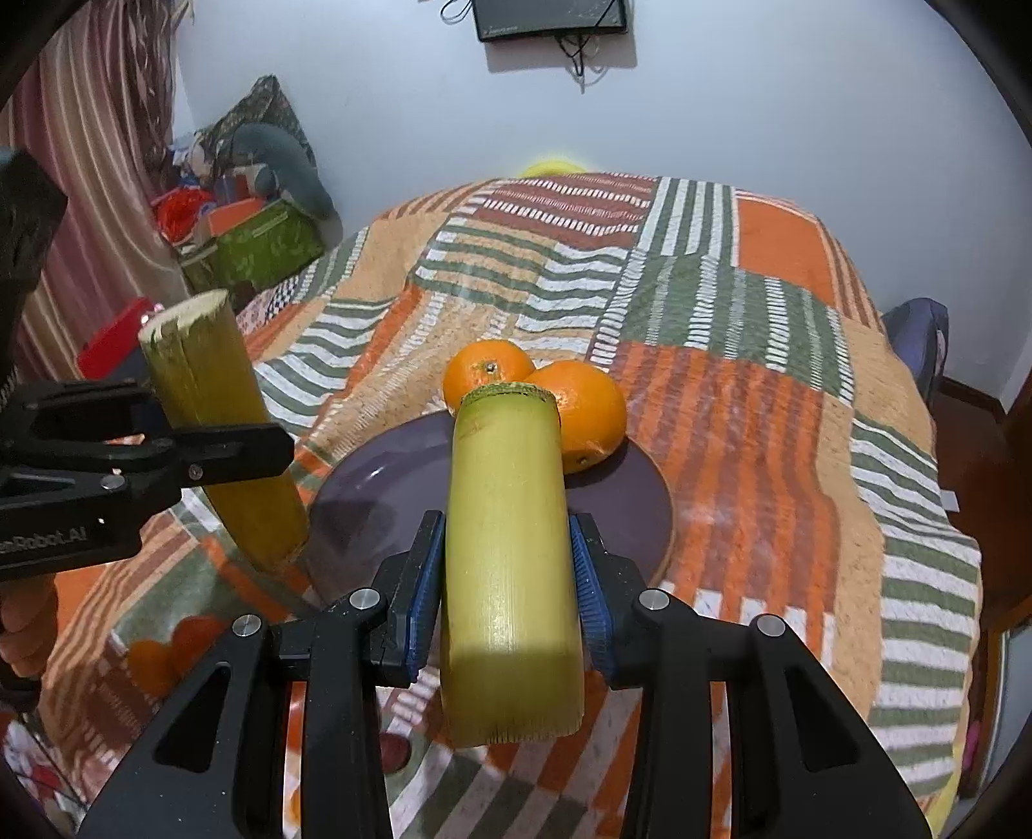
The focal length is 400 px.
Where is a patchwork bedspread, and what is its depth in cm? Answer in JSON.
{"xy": [782, 423], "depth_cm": 22.7}
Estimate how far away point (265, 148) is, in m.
0.97
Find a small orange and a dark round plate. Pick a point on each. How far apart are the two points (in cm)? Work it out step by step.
Small orange: pixel (593, 409), depth ≈ 20.1 cm
Dark round plate: pixel (371, 505), depth ≈ 21.8 cm
Offset across the image ≈ 13.4 cm
Depth offset = 21.8 − 20.1 = 1.7 cm
Distance = √(offset across the image² + depth offset²) = √(13.4² + 1.7²) = 13.5 cm
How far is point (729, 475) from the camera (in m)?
0.20
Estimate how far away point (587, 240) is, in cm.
36.6
